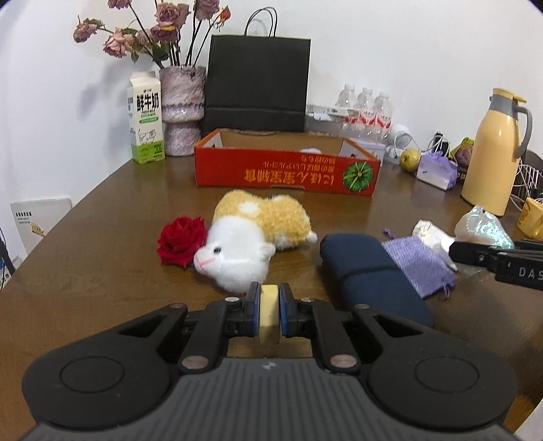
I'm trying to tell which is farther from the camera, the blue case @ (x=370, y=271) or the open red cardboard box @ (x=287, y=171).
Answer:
the open red cardboard box
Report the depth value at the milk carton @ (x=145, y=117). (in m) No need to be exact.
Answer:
The depth is 0.51 meters.
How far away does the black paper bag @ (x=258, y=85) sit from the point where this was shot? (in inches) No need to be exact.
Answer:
I'd say 22 inches.
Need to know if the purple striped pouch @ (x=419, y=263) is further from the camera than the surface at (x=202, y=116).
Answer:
No
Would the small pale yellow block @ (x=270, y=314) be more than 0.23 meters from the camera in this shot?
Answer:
No
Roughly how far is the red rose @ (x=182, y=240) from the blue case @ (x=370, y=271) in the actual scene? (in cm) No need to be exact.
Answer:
I'd say 17 centimeters.
